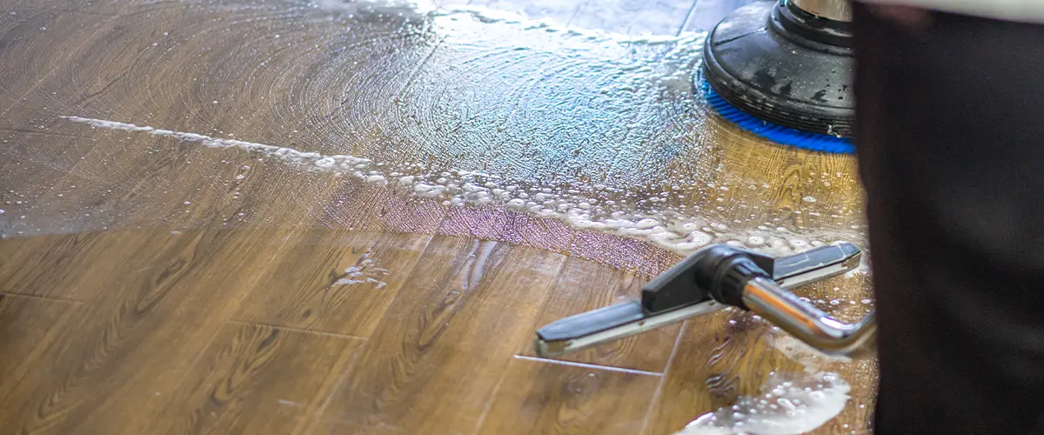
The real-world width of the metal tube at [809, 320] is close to 0.04 m.
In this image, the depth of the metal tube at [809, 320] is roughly 1.52 m.
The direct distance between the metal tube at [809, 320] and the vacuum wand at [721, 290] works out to 0.13 m.
